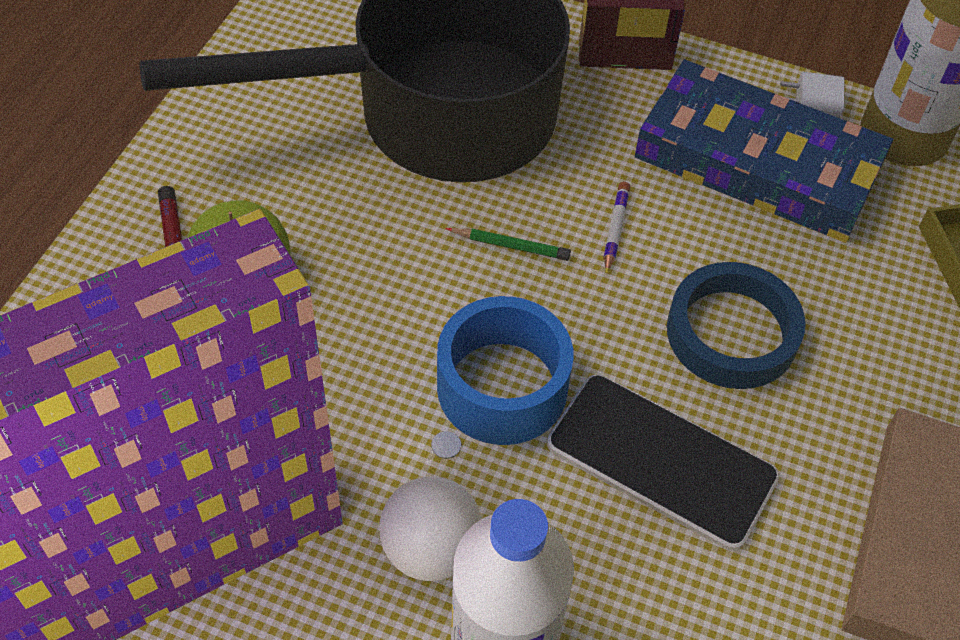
The box seen at (630, 33) sits 1057 millimetres from the camera.
Of the phone seen at (664, 461) and the point at (461, 39), the more distant from the viewpoint is the point at (461, 39).
Seen from the camera, the ball seen at (427, 526) lies at a depth of 766 millimetres.
Looking through the camera, the point at (776, 349) is about 897 millimetres away.
In camera coordinates, the point at (544, 126) has a depth of 1006 millimetres.
A straight line from the ball seen at (427, 526) to the phone seen at (664, 461) would be 189 millimetres long.
From the lens, the point at (526, 122) is about 976 millimetres away.
In this image, the depth of the point at (232, 213) is roughly 894 millimetres.
